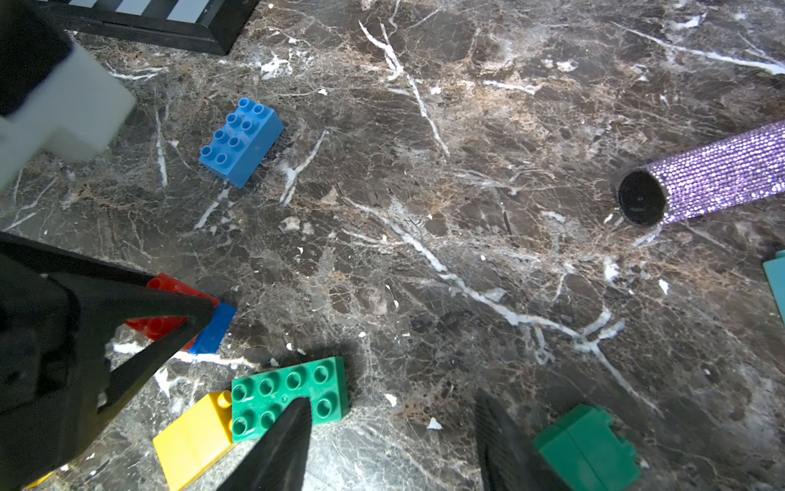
Want the yellow brick near (194, 442) farther from the image centre? Push it from which side, left or right? -> right
If the yellow brick near (194, 442) were nudged toward the picture's centre line, which way would it travel, right or left? -> right
If this photo were rotated 180 degrees, which would then sit nearer the bottom edge, the small blue brick near (249, 134) or the dark blue lego brick near (208, 341)? -> the small blue brick
If you swept your eyes down from the top edge of the picture, which of the yellow brick near (194, 442) or the small blue brick near (249, 134) would you come to first? -> the small blue brick
